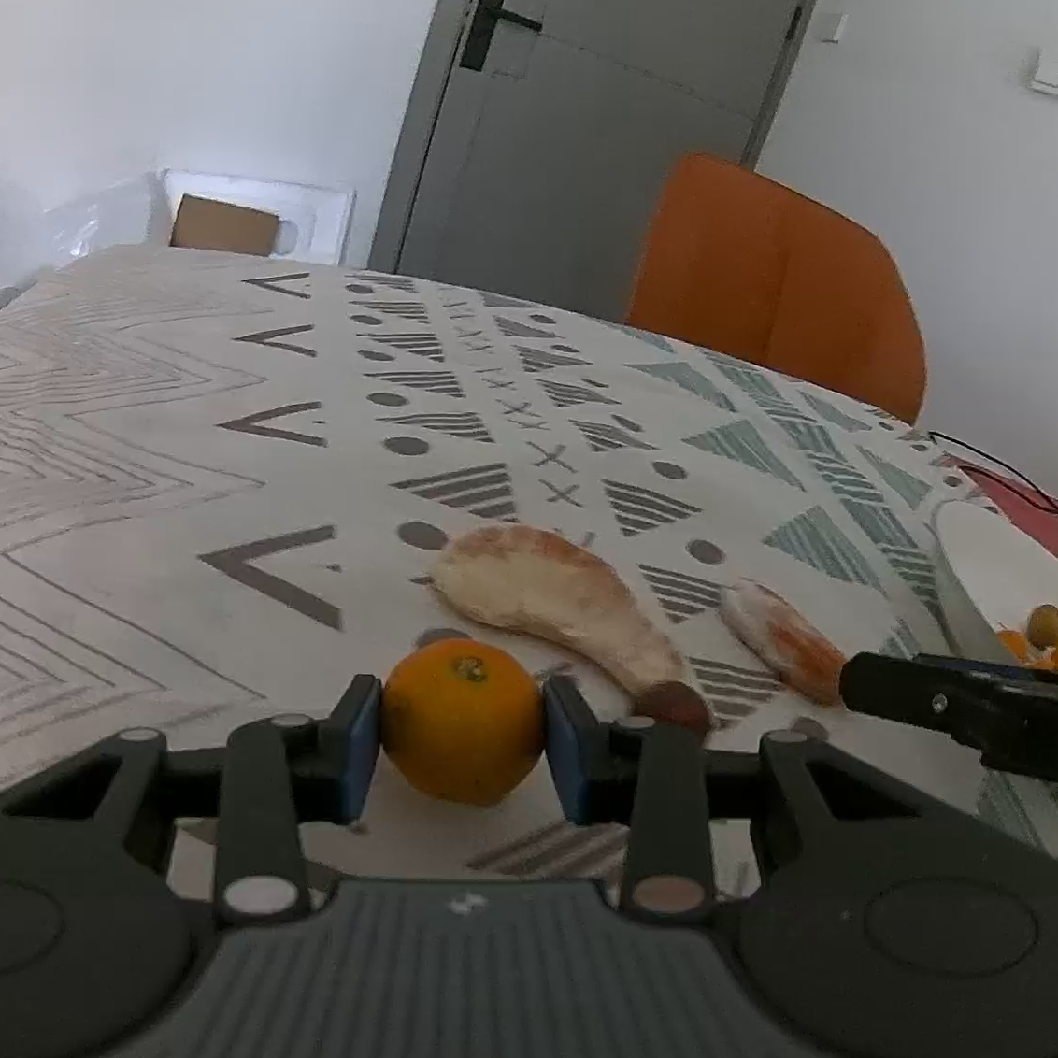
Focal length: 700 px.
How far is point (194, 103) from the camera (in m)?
1.28
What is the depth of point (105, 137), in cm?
127.4
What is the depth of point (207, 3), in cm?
113.2
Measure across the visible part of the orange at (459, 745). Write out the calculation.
Real size ≈ 3.6 cm
Edges: (451, 802), (475, 641)
Size in the image = sqrt((475 - 451)^2 + (802 - 641)^2) = 163 px
